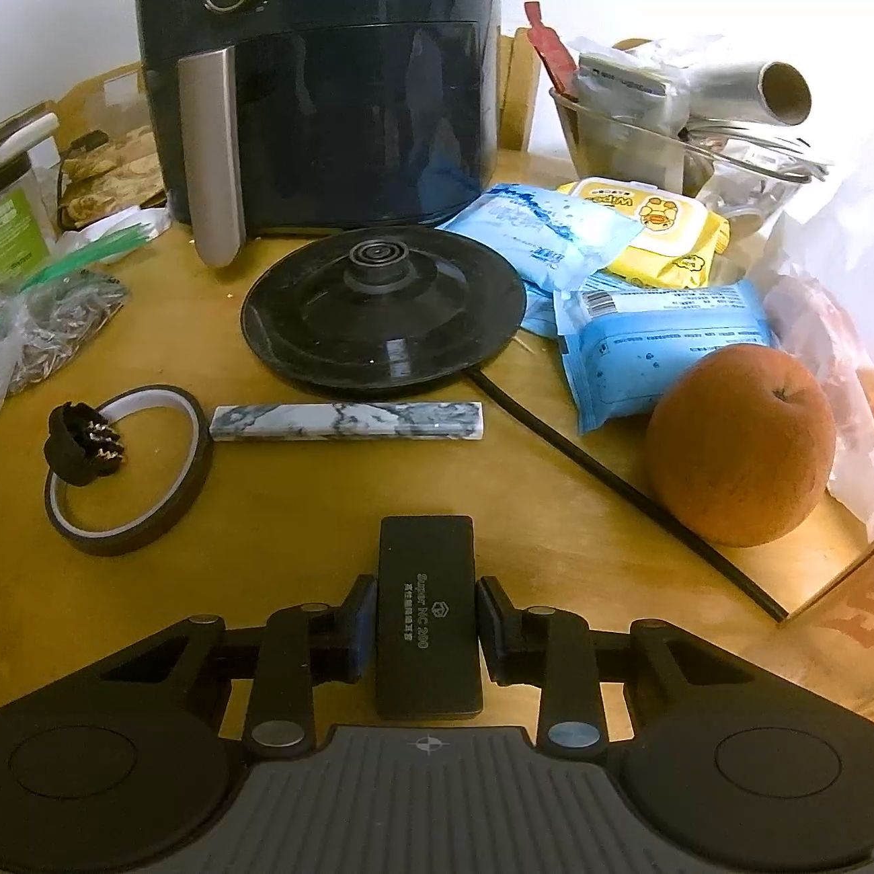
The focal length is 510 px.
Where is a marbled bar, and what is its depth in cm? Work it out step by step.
Pixel: (347, 422)
Edge pixels: (211, 422), (483, 420)
Size in pixels = √((483 - 211)² + (422 - 420)²) = 272 px
Actual size ≈ 11.9 cm
Depth = focal length · actual size / size in pixels = 510 · 11.9 / 272 = 22.3 cm
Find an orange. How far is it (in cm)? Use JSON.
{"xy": [740, 448], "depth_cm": 14.9}
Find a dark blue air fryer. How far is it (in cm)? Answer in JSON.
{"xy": [325, 115], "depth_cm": 24.0}
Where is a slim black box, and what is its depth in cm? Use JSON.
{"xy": [427, 616], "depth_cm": 13.0}
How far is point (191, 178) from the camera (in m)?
0.222
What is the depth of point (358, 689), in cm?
14.7
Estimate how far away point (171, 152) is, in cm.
28.2
